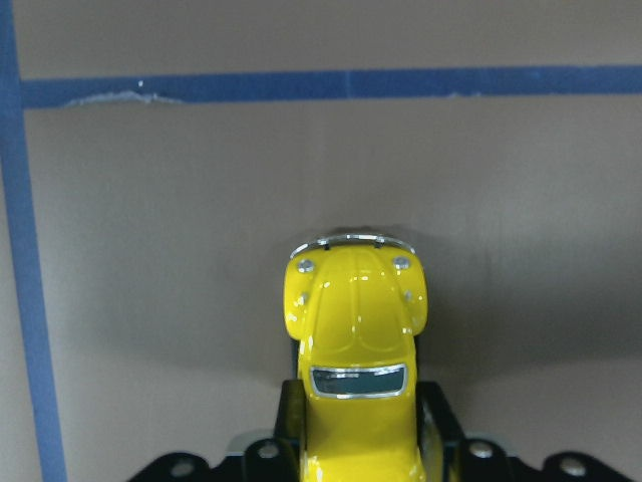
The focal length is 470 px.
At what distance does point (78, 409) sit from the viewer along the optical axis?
0.180 meters

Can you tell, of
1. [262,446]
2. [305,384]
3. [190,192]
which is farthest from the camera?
[190,192]

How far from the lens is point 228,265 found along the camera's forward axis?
0.171 m

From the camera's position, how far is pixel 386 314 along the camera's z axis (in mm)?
145

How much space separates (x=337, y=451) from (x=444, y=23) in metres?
0.143

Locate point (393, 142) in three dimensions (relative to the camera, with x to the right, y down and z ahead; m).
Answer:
(0.025, -0.035, 0.164)

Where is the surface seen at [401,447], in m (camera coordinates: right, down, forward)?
(0.024, 0.062, 0.141)

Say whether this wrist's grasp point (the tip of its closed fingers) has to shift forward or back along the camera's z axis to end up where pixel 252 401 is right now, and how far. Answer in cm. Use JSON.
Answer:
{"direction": "forward", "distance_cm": 2.0}

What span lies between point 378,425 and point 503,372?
0.064 metres

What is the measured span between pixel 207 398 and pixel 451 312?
99 millimetres

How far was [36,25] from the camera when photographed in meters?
0.158

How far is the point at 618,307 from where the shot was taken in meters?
0.174

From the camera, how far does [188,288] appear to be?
17.3 centimetres

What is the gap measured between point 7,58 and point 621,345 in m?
0.246

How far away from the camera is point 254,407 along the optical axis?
18.0cm

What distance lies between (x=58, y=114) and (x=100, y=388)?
0.336 feet

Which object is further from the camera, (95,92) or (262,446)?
(95,92)

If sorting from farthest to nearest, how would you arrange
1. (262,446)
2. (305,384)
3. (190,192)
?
(190,192)
(305,384)
(262,446)

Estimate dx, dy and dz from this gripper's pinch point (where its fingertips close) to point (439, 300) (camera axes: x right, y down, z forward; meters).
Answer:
(0.031, -0.036, 0.013)

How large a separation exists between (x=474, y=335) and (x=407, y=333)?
1.72 inches

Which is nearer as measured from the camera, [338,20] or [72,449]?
[338,20]

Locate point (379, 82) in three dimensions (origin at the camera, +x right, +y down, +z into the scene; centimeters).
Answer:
(1.9, -5.5, 16.0)

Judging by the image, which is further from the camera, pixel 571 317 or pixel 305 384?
pixel 571 317

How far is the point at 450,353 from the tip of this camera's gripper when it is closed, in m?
0.042

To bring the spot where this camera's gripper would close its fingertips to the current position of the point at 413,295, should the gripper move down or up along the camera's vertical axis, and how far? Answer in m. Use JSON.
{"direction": "up", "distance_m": 0.040}

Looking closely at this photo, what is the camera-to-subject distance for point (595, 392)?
17.9cm

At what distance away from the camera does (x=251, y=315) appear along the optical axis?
174 mm
